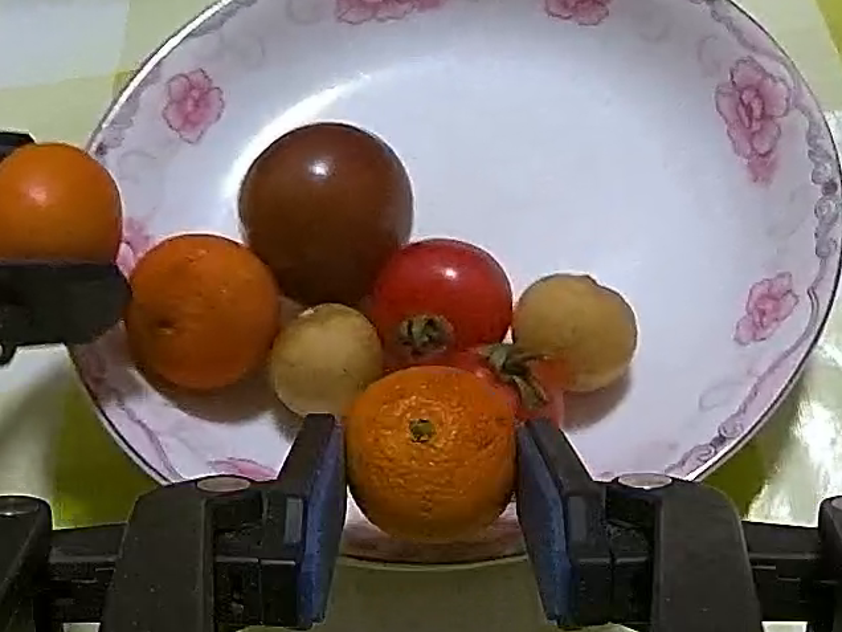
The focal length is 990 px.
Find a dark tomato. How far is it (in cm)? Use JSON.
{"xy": [325, 198], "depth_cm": 21.1}
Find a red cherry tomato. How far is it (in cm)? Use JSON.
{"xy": [442, 294], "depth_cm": 20.3}
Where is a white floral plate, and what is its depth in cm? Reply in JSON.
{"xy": [575, 109], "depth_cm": 26.1}
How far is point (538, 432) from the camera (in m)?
0.137
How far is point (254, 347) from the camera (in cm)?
20.6
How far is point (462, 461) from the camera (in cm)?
14.3
